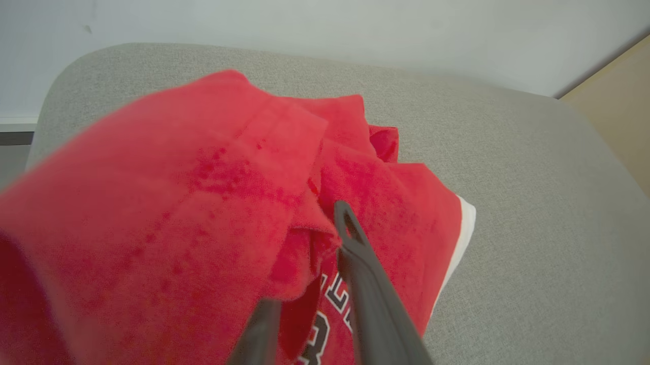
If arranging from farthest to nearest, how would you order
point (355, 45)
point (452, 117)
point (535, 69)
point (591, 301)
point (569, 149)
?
point (535, 69) > point (355, 45) > point (569, 149) > point (452, 117) > point (591, 301)

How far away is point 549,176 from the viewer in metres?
0.267

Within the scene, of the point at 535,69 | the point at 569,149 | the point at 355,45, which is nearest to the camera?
the point at 569,149

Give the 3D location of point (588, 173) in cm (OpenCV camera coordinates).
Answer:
(33.9, -3.6, 29.8)

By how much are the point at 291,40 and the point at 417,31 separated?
0.704 feet

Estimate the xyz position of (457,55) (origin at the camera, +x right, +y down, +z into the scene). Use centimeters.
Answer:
(25.5, -28.3, 46.2)

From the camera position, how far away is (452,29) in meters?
0.414

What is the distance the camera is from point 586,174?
296 millimetres

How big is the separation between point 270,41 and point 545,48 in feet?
1.781

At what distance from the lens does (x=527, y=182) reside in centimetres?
24.9

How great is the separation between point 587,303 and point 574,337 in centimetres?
3.9

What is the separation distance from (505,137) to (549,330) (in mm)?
204

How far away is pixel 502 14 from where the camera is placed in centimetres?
39.5

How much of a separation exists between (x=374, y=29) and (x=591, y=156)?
1.246 ft

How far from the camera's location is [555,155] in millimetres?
296

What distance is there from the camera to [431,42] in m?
0.433

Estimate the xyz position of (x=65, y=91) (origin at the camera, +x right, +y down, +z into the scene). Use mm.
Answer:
(-213, -90, 187)

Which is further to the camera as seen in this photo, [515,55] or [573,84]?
[573,84]

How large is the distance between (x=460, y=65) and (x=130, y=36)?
0.573m

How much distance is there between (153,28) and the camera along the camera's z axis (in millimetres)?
334

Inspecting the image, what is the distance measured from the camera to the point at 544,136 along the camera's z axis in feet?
1.025

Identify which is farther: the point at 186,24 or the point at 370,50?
the point at 370,50

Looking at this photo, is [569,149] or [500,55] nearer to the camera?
[569,149]
